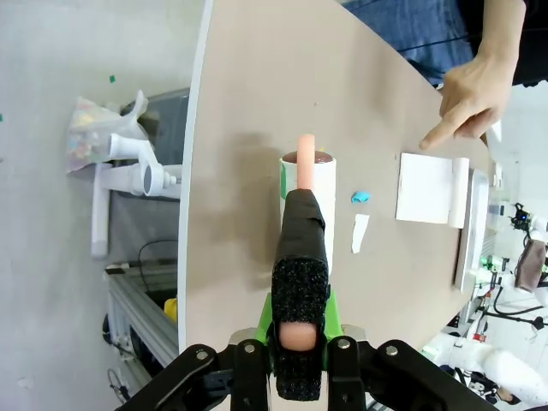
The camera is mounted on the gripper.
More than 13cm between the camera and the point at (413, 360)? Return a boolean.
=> False
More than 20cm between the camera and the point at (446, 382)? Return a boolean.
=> False
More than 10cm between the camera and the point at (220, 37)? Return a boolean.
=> True
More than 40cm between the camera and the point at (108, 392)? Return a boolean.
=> True
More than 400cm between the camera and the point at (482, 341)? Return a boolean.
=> False
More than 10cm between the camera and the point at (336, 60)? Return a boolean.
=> True
